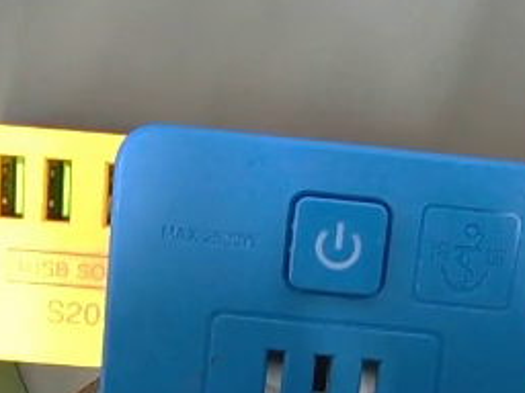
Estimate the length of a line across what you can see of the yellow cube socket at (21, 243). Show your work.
Actual size ~ 5.0 cm
Edges: (11, 359), (32, 127)
Size in the image = sqrt((32 - 11)**2 + (359 - 127)**2) = 233 px
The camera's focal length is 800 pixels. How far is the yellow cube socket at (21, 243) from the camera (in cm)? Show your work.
Distance from the camera = focal length * actual size / size in the image = 800 * 5.0 / 233 = 17.2 cm
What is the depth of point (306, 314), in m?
0.10
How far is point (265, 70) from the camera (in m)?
0.19
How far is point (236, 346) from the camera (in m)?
0.11
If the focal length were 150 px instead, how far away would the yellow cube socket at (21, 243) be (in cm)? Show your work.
Distance from the camera = focal length * actual size / size in the image = 150 * 5.0 / 233 = 3.2 cm
